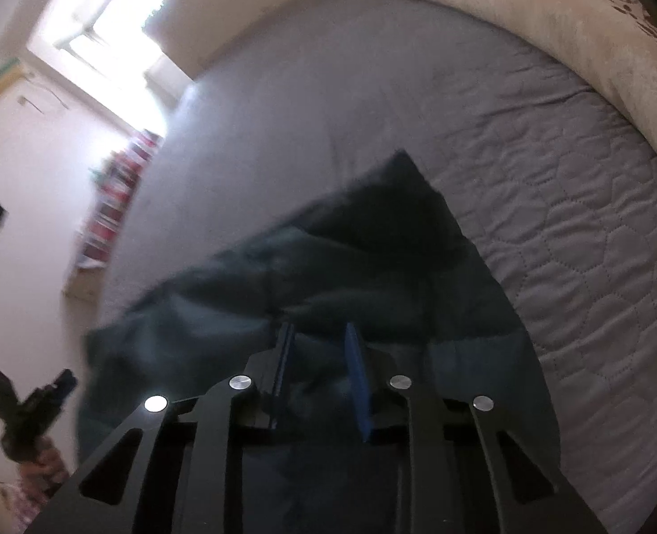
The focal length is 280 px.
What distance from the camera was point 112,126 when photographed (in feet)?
7.058

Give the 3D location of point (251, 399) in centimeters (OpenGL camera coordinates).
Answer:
(-2.2, -3.9, -7.5)

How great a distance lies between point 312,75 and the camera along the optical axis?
421 mm

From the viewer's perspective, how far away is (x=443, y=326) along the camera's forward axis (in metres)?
0.156

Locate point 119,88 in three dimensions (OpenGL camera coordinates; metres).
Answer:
(-2.501, 2.187, -2.175)

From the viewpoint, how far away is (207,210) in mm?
399

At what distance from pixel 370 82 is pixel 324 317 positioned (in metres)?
0.315

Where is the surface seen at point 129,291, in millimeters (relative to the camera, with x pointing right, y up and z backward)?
(-409, -49, -476)

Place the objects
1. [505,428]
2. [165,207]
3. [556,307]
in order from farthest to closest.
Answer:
[165,207] → [556,307] → [505,428]

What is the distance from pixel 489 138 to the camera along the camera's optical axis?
0.636ft

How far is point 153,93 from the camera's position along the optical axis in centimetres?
266.3

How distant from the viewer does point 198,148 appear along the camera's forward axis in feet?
1.904

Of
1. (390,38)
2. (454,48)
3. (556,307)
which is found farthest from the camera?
(390,38)

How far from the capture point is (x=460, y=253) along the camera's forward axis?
0.168 metres

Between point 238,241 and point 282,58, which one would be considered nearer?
point 238,241

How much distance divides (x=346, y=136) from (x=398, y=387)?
10.91 inches

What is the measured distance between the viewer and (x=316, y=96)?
37.0cm

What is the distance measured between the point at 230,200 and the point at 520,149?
35.0cm

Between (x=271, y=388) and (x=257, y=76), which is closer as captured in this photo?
(x=271, y=388)

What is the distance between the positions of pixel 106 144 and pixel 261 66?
2700 mm

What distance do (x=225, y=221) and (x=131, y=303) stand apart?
296 mm

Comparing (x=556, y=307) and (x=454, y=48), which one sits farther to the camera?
(x=454, y=48)

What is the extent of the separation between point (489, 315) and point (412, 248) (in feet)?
0.219
